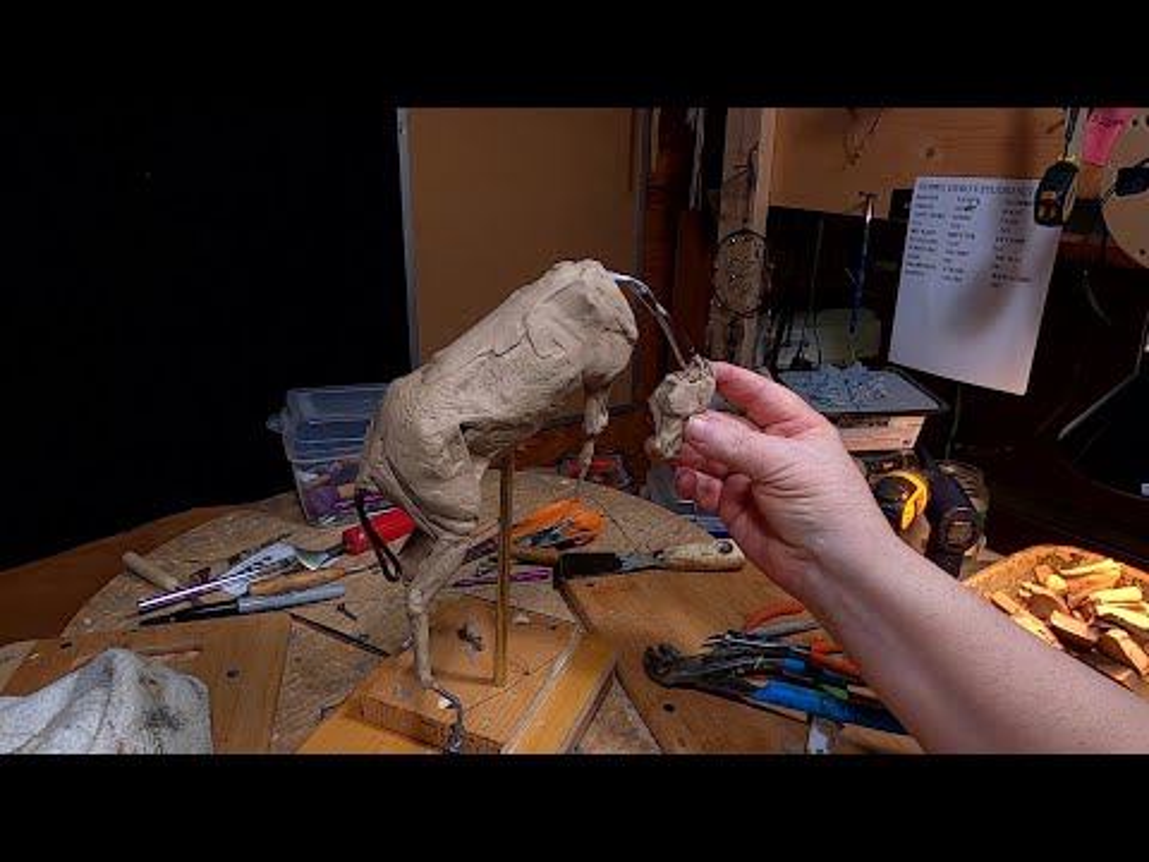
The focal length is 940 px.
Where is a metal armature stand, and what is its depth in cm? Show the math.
Pixel: (503, 566)
Endpoints: (501, 686), (511, 448)
Apparent span = sqrt((511 - 501)^2 + (686 - 448)^2) = 238 px
Actual span ≈ 17.6 cm
Depth = focal length * actual span / apparent span = 940 * 17.6 / 238 = 69.5 cm
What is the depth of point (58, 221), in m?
1.134
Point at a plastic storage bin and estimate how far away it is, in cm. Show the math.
Pixel: (329, 446)
Endpoints: (329, 386), (329, 525)
Apparent span = 525 - 386 = 139 px
Actual span ≈ 14.3 cm
Depth = focal length * actual span / apparent span = 940 * 14.3 / 139 = 96.7 cm
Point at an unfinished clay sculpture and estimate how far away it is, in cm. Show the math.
Pixel: (491, 415)
Endpoints: (386, 568), (597, 262)
Apparent span = sqrt((597 - 386)^2 + (568 - 262)^2) = 372 px
Actual span ≈ 25.2 cm
Depth = focal length * actual span / apparent span = 940 * 25.2 / 372 = 63.7 cm
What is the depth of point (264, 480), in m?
1.446
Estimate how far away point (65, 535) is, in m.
1.263
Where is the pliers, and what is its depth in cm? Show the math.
Pixel: (752, 693)
Endpoints: (645, 657), (906, 731)
Apparent span = sqrt((906 - 645)^2 + (731 - 657)^2) = 271 px
Actual span ≈ 20.4 cm
Depth = focal length * actual span / apparent span = 940 * 20.4 / 271 = 70.8 cm
